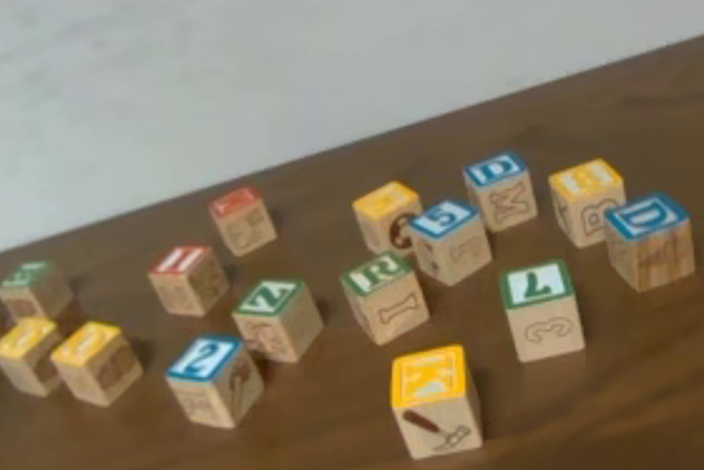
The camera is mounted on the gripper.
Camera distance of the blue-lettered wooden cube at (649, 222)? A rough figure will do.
approximately 37 centimeters
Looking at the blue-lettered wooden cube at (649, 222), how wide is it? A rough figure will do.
approximately 4 centimeters
